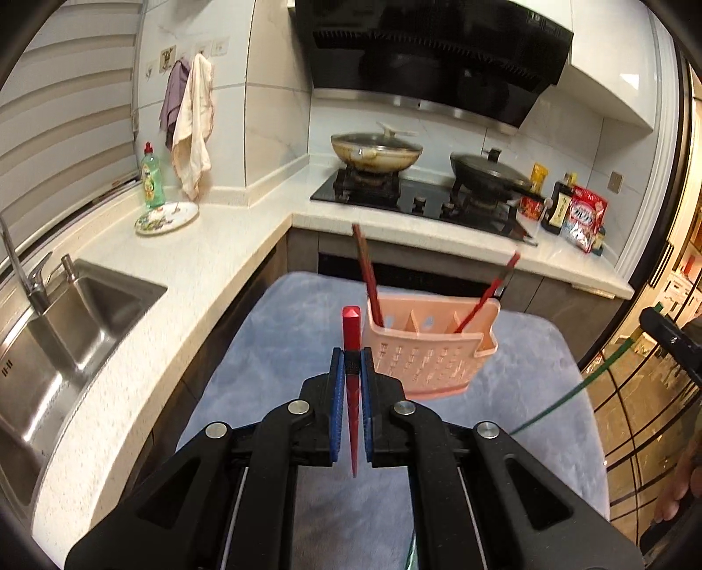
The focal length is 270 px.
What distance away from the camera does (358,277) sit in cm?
82.1

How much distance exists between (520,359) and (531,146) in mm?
1066

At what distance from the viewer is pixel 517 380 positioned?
0.41 metres

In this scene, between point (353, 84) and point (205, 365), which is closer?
point (205, 365)

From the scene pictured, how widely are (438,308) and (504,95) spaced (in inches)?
38.78

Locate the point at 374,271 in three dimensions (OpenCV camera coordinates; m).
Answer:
(0.068, -0.039, 0.795)

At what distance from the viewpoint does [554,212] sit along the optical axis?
2.753ft

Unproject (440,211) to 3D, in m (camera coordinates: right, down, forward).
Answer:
(0.292, -0.243, 0.837)

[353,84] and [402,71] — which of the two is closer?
[402,71]

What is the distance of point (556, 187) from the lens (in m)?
0.80

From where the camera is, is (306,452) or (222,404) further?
(222,404)

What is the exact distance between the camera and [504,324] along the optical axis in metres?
0.52

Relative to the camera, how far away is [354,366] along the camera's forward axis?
0.396 ft

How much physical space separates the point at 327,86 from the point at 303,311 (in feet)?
3.15

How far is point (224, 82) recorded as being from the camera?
19.87 inches

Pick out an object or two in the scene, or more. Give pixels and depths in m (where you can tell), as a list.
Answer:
- pink basket (435, 363): 0.321 m
- red chopstick (351, 333)

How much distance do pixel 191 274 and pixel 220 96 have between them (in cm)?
49.3

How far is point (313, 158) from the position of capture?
1.17 meters
